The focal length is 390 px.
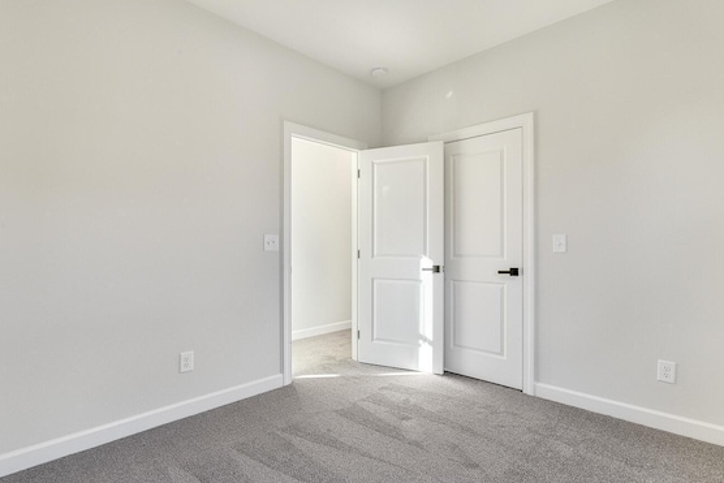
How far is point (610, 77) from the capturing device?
253cm

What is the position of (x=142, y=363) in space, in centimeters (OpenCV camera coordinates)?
(-131, 73, 231)

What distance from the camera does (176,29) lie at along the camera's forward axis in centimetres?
247

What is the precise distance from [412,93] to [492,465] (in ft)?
10.1

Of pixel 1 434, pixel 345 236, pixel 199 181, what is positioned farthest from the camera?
pixel 345 236

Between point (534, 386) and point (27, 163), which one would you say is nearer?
point (27, 163)

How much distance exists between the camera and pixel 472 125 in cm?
323

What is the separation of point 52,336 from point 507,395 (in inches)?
112

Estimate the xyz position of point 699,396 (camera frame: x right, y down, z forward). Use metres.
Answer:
(1.90, 0.87, 2.20)

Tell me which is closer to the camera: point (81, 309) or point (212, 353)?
point (81, 309)

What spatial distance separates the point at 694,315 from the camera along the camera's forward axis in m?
2.22

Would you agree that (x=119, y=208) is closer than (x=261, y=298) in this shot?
Yes

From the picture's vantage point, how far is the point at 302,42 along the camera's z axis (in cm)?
299

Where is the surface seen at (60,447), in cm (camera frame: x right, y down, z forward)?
(-155, 106, 199)

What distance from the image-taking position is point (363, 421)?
2.40 metres

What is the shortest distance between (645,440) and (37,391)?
3.22 meters

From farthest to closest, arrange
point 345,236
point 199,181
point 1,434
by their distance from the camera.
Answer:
point 345,236, point 199,181, point 1,434

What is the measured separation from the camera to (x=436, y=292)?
3.32m

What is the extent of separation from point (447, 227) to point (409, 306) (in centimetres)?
78

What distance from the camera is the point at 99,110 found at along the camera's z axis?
216 cm

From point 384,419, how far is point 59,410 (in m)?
1.77

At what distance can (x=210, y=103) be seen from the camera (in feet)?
8.62

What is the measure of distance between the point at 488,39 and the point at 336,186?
2.71 m
